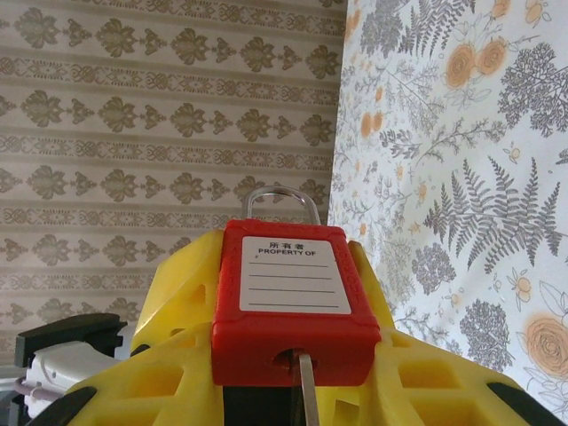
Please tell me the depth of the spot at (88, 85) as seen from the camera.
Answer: Along the camera's viewing axis, the spot at (88, 85) is 0.660 m out.
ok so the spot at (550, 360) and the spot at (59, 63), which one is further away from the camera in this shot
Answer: Out of the spot at (550, 360) and the spot at (59, 63), the one further from the camera is the spot at (59, 63).
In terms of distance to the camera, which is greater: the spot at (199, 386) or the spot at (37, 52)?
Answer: Between the spot at (37, 52) and the spot at (199, 386), the one that lies farther from the camera is the spot at (37, 52).
